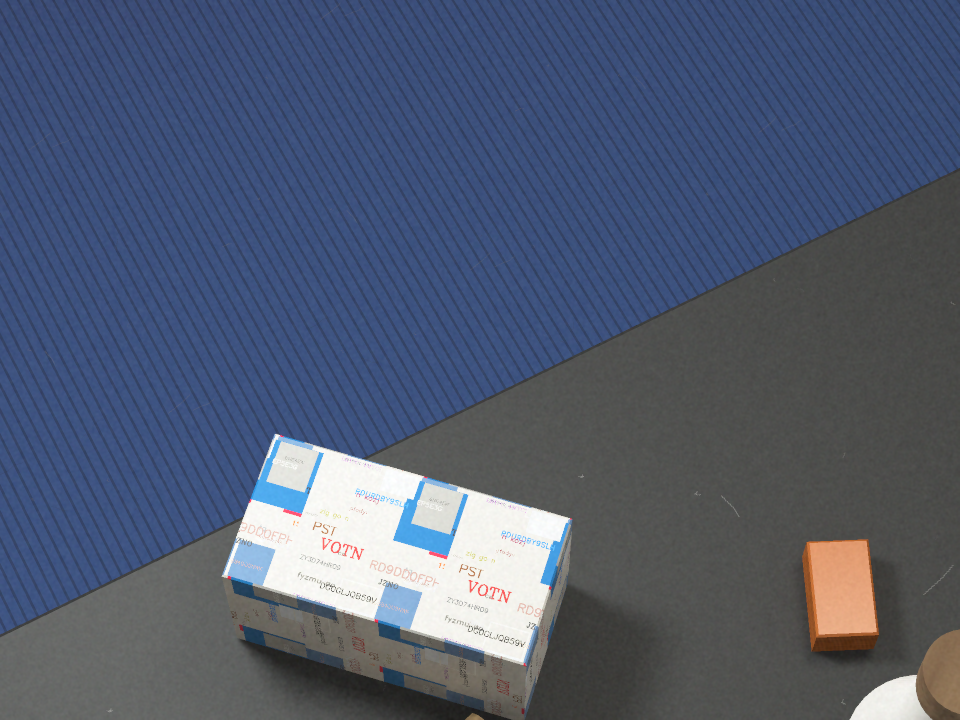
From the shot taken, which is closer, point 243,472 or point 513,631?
point 513,631

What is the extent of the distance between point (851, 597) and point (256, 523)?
252mm

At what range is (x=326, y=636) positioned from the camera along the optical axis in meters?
1.10

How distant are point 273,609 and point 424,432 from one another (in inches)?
5.06

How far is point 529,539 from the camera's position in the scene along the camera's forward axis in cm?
107.8

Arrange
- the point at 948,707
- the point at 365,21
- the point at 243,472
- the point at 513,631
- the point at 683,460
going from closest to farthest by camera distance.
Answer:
the point at 948,707 → the point at 513,631 → the point at 683,460 → the point at 243,472 → the point at 365,21

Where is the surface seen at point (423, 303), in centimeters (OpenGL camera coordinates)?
(-4.4, 4.4, -207.8)

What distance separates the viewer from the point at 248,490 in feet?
6.60

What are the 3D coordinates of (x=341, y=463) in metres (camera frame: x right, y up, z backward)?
(-0.056, -0.042, -1.092)

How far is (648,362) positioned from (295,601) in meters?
0.21

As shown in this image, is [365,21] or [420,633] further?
[365,21]

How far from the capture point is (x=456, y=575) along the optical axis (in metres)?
1.07

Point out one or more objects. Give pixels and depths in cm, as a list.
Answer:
- box (398,577): 107.2 cm

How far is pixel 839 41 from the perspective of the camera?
217.8cm

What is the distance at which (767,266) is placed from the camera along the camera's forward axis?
3.987ft

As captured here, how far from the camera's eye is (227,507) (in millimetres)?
2007

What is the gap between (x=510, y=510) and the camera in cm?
108.4

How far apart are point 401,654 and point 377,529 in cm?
5.3
